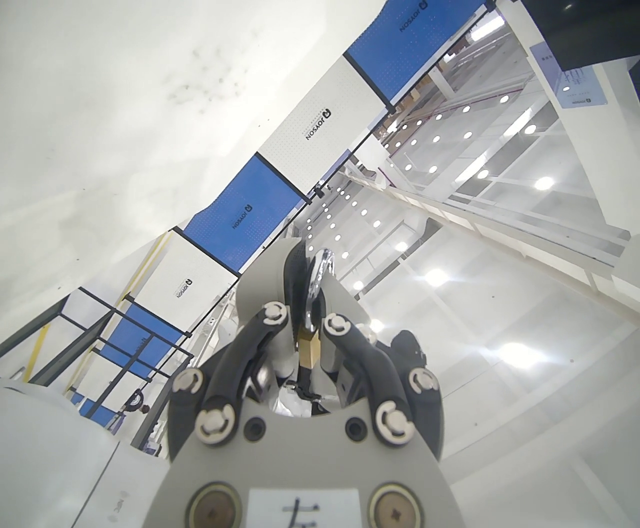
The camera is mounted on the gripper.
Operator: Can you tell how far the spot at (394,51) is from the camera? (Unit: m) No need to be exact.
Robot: It's roughly 2.47 m from the lens.
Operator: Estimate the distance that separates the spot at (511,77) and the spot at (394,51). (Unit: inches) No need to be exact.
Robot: My estimate is 431 in.
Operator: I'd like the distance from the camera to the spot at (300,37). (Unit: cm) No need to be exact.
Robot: The depth is 23 cm.
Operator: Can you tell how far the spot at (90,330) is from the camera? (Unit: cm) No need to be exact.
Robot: Around 169 cm.
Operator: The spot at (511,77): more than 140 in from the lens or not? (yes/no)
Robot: yes
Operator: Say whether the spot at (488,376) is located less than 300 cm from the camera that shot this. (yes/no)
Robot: no
